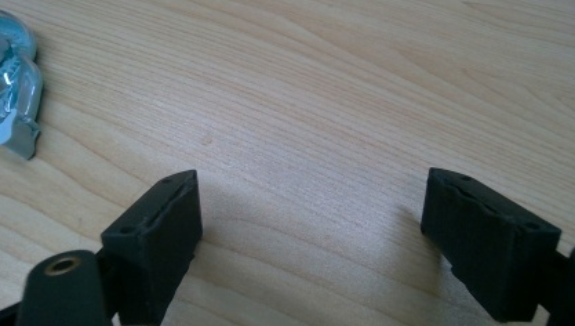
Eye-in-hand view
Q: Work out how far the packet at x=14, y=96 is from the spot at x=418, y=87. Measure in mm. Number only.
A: 171
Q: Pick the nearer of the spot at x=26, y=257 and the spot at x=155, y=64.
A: spot at x=26, y=257
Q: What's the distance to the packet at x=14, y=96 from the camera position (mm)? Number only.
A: 119
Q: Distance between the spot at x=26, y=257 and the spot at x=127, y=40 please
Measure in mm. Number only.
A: 108
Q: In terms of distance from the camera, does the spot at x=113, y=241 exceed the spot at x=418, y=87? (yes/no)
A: no
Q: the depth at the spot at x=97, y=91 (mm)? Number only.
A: 134
